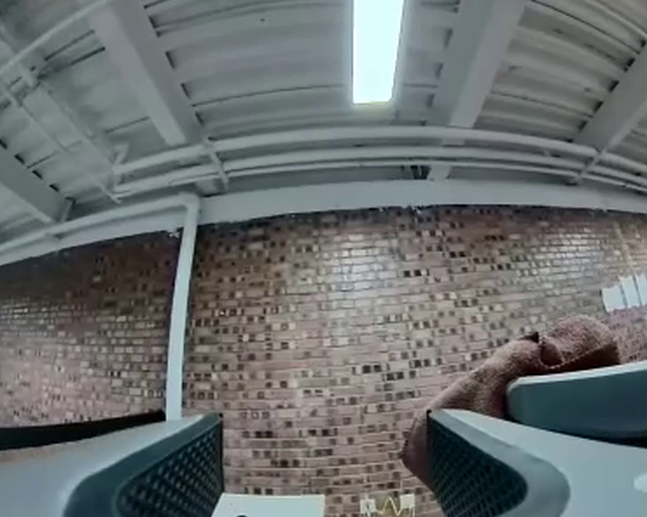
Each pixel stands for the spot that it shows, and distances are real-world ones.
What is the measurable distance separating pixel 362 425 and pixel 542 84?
9.085 feet

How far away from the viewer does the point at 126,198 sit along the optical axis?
1.988 meters

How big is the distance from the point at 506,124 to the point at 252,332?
2.609 metres

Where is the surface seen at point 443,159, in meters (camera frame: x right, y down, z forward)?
(0.877, -0.746, 1.828)

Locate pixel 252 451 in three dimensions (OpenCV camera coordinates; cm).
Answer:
(-43.5, 115.3, 132.0)

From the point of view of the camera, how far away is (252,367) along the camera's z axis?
1537 mm

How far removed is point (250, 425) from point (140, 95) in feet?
6.755

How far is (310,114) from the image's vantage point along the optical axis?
6.080ft

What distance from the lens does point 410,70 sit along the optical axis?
1.561m

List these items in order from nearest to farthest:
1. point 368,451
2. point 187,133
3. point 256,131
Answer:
point 368,451 < point 187,133 < point 256,131

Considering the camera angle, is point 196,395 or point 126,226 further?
point 126,226

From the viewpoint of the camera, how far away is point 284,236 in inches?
75.14

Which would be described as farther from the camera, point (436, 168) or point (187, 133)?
point (436, 168)

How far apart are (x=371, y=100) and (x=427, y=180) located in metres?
1.104

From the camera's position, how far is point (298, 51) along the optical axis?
1.416 m

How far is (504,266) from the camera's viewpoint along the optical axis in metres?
1.746

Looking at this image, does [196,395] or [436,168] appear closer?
[196,395]

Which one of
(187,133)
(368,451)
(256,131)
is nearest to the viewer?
(368,451)

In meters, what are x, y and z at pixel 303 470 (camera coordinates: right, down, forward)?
(-0.124, 1.240, 1.264)

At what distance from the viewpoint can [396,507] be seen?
1.124 m

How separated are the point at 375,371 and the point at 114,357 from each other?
187.7cm

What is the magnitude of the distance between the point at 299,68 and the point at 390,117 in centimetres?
77.6

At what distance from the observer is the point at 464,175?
2.093 m
